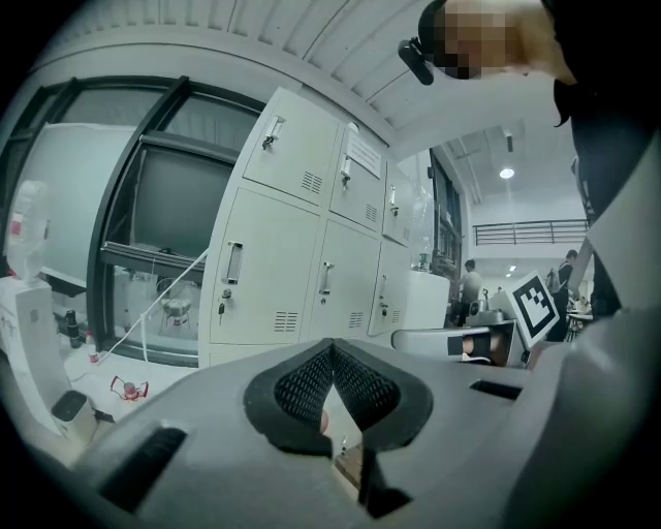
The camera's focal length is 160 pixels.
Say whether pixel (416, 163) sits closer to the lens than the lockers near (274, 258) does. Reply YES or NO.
NO
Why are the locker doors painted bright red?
They're not red; they're off-white.
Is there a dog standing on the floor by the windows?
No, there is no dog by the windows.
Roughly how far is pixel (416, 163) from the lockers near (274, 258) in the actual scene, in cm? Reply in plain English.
My estimate is 255.0 cm.
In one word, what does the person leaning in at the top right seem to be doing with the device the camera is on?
Testing
